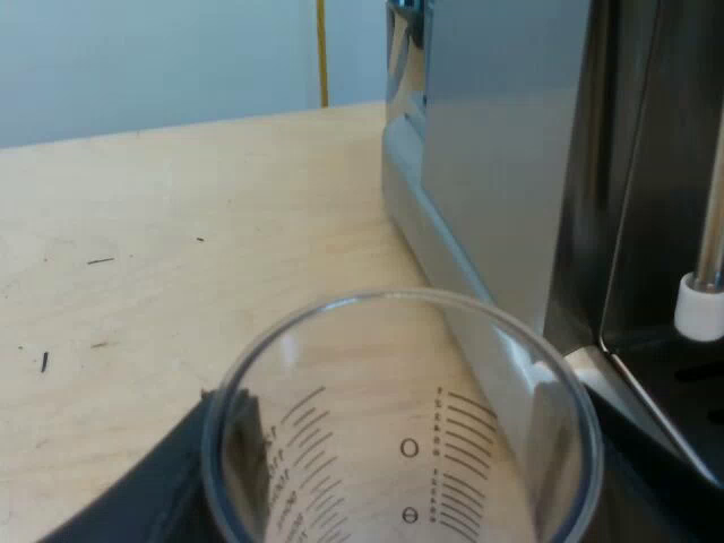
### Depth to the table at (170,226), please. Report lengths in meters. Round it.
0.36 m.

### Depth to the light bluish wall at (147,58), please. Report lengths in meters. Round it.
0.79 m.

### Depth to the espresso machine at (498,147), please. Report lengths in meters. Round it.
0.22 m.

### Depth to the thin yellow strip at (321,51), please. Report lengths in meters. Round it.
0.84 m.

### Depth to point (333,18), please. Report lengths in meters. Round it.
0.83 m.

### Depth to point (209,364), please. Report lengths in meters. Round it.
0.29 m.

